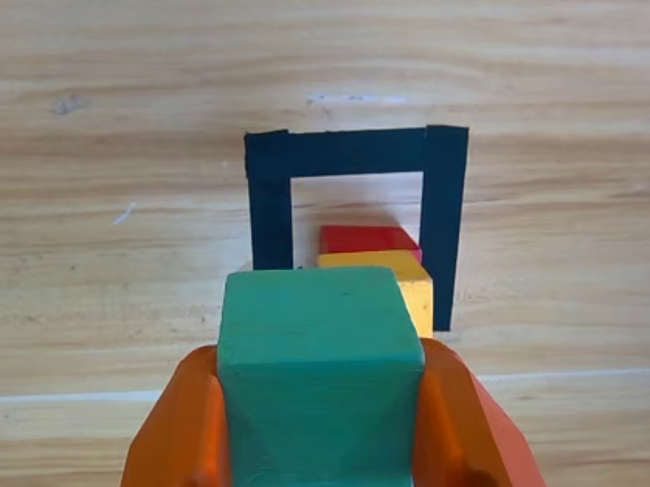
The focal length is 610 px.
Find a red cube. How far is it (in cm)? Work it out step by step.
Pixel: (338, 239)
Edges: (320, 235), (416, 244)
Size in pixels = √((416 − 320)² + (244 − 235)²) = 96 px
True size ≈ 4.3 cm
Distance from the camera = focal length × true size / size in pixels = 610 × 4.3 / 96 = 27.3 cm
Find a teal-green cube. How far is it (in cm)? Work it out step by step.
Pixel: (318, 345)
Edges: (224, 389), (418, 383)
Size in pixels = √((418 − 224)² + (389 − 383)²) = 194 px
True size ≈ 3.9 cm
Distance from the camera = focal length × true size / size in pixels = 610 × 3.9 / 194 = 12.3 cm
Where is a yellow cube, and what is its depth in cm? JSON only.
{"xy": [414, 283], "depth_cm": 22.2}
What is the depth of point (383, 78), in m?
0.269
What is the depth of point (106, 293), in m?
0.304
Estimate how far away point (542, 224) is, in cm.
29.8
